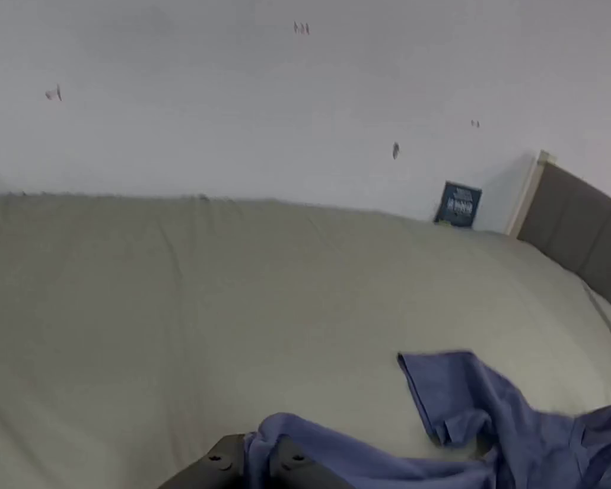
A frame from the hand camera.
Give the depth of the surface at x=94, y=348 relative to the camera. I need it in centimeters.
34.0

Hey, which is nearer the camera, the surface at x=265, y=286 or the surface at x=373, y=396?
surface at x=373, y=396

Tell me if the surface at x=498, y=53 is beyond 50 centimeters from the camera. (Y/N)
Y.

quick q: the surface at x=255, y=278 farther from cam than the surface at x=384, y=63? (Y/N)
N.

